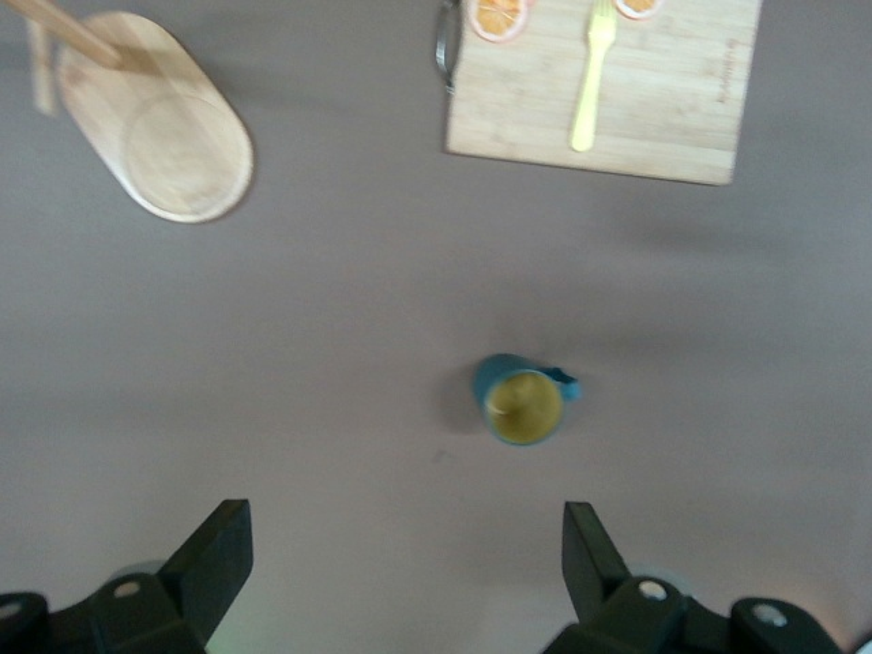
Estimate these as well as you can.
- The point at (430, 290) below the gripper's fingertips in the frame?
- no
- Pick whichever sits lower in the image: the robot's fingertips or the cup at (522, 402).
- the robot's fingertips
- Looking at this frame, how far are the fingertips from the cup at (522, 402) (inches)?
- 17.1 inches
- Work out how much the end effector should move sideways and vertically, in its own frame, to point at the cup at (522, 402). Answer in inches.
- right: 4.0 inches, down: 2.0 inches
